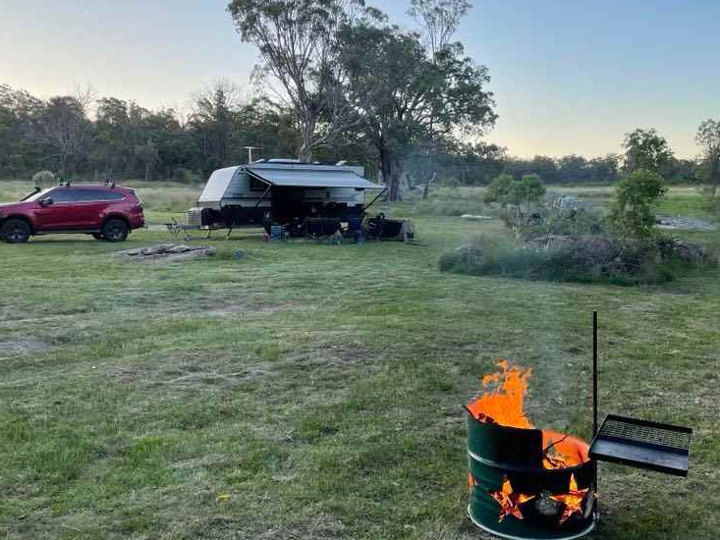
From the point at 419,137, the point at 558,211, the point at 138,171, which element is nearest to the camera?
the point at 558,211

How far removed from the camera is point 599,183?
1185 cm

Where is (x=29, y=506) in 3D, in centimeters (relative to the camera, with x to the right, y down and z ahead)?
(-160, 115, 318)

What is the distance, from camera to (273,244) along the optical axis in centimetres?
1708

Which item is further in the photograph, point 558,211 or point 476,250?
point 558,211

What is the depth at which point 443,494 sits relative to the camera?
10.9 feet

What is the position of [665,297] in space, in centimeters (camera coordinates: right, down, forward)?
(456, 40, 958)

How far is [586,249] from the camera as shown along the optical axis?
11.7 meters

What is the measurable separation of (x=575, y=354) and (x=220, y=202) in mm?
14268

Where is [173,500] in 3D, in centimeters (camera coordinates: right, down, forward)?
(-92, 114, 323)

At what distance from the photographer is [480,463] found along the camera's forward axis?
2907mm

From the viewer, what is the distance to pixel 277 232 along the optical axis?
18697 millimetres

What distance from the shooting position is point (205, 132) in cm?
6233

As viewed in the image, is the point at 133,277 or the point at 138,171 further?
the point at 138,171

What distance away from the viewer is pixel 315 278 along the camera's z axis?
1089 cm

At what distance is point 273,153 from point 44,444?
56.8 metres

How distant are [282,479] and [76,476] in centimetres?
111

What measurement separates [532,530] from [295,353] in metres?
3.31

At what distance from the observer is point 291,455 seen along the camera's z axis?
12.3ft

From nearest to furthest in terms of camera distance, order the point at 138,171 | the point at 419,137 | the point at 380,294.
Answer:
1. the point at 380,294
2. the point at 419,137
3. the point at 138,171

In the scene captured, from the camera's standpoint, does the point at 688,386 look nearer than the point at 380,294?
Yes

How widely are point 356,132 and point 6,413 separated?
1546 inches

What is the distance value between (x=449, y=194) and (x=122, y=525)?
42.4m
